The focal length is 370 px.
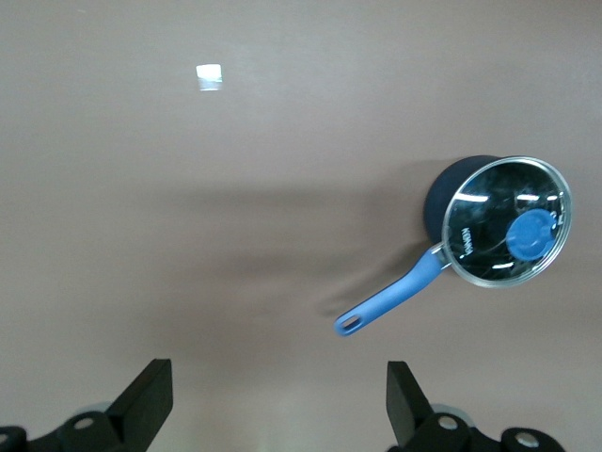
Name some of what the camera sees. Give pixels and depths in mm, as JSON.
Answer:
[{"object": "pot", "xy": [499, 221], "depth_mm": 441}]

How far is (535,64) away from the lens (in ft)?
1.599

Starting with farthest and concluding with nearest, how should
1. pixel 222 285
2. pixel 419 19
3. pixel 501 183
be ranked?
pixel 222 285
pixel 419 19
pixel 501 183

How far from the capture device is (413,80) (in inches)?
18.97

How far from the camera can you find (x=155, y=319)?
0.555m

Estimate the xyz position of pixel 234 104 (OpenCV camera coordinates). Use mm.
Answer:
(-90, -164, 473)

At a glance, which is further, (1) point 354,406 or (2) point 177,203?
(1) point 354,406

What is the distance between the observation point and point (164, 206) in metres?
0.506

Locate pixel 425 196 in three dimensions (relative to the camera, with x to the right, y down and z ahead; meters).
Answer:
(0.177, -0.049, 0.528)

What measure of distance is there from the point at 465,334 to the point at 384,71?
0.433 metres

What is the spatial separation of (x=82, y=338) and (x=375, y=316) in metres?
0.445

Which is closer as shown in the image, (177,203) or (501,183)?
(501,183)

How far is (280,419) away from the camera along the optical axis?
0.626m

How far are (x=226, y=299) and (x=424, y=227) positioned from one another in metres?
0.317

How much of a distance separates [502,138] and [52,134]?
0.609 m

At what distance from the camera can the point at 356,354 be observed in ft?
1.957

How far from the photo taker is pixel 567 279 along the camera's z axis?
58.7 cm

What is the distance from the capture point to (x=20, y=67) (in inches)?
17.45
